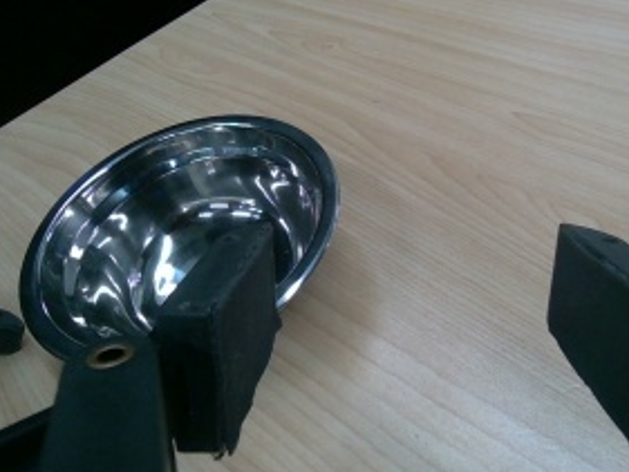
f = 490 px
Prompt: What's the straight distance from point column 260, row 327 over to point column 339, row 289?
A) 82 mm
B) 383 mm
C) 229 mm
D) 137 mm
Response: D) 137 mm

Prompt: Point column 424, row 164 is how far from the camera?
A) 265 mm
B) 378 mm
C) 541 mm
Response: A) 265 mm

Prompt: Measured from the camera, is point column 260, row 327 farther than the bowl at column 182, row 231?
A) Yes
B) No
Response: B) No

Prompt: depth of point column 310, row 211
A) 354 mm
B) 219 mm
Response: B) 219 mm

